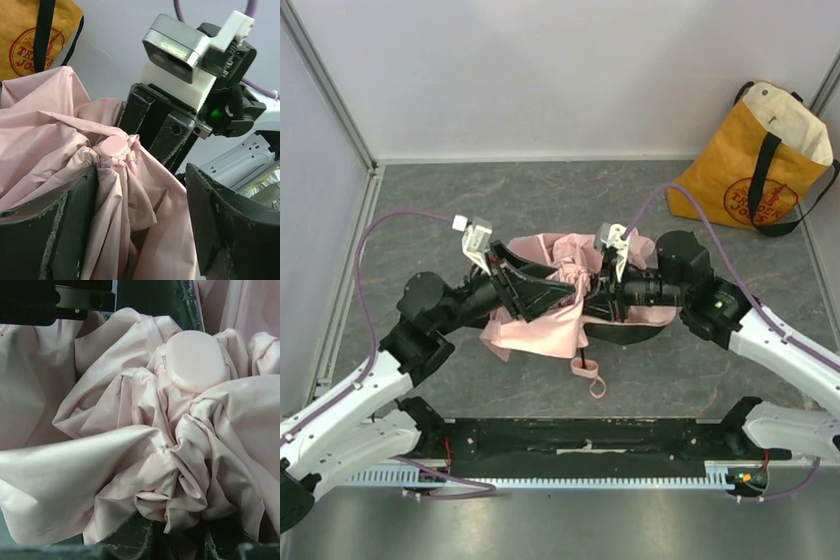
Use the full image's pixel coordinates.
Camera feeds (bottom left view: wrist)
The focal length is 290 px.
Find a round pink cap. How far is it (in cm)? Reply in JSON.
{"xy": [194, 360], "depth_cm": 10.4}
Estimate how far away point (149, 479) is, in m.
0.099
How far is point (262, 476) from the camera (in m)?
0.112
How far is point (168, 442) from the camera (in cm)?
10.0
